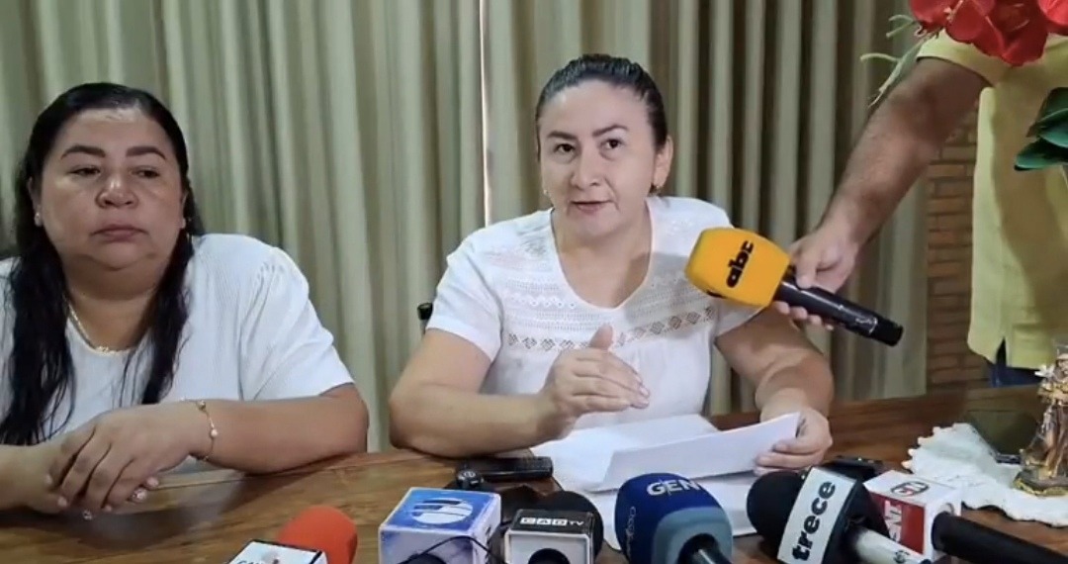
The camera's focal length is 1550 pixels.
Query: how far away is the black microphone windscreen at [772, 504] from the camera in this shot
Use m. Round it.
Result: 1.3
